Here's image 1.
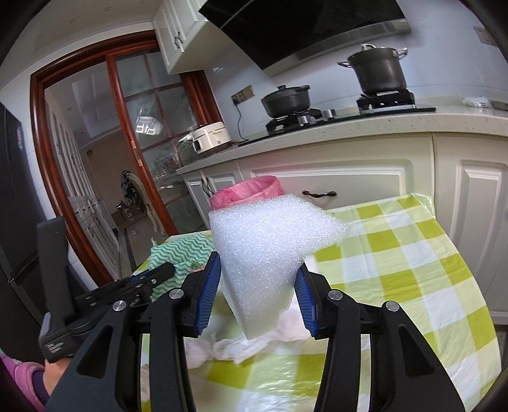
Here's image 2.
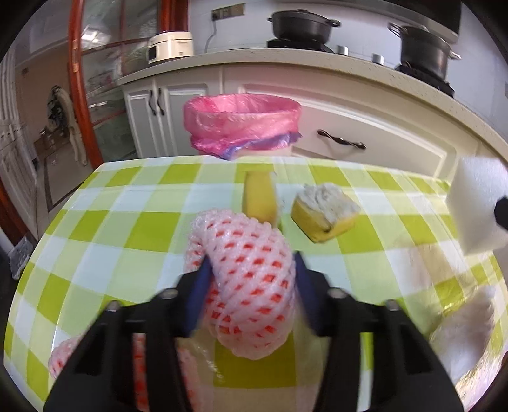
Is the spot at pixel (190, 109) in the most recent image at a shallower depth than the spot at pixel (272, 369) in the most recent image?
nope
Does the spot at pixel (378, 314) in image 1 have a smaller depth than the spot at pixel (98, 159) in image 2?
yep
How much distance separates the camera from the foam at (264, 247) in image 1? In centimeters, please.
~9.0cm
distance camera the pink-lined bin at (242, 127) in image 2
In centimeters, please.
~29.7cm
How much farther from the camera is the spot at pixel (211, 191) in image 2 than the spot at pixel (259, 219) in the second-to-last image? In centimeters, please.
14.2cm
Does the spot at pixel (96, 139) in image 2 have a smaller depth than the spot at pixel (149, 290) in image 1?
nope
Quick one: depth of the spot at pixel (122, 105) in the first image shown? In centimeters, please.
~112.1cm
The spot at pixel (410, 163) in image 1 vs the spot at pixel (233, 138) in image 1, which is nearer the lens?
the spot at pixel (410, 163) in image 1
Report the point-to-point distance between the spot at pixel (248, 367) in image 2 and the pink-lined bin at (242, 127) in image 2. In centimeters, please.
~31.0cm
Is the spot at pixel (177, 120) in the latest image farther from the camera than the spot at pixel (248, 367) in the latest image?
yep
